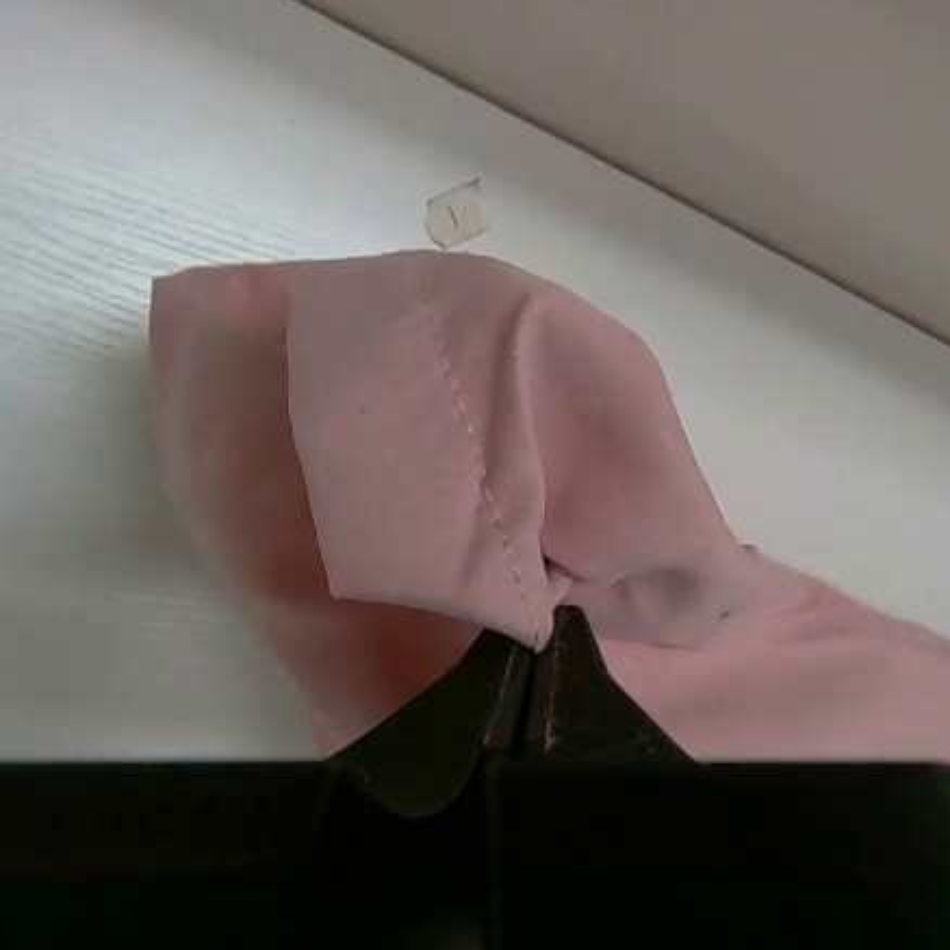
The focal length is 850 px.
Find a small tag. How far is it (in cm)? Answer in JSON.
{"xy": [456, 211], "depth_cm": 35.5}
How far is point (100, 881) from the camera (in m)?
0.032
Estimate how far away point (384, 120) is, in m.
0.335
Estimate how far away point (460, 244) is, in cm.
35.8
